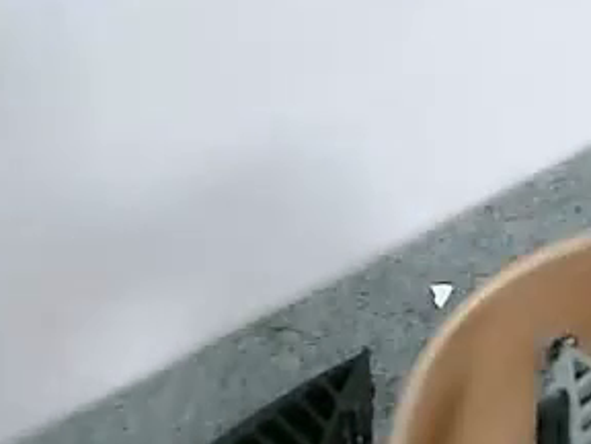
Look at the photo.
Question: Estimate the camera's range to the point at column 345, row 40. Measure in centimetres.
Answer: 33.8 centimetres.

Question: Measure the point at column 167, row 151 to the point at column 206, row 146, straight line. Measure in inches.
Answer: 0.6 inches.

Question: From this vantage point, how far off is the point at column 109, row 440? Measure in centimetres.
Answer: 41.2 centimetres.

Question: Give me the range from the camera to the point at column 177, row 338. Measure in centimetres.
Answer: 41.8 centimetres.

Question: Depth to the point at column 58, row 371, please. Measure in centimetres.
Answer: 42.2 centimetres.

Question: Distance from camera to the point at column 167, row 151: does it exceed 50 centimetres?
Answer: No.

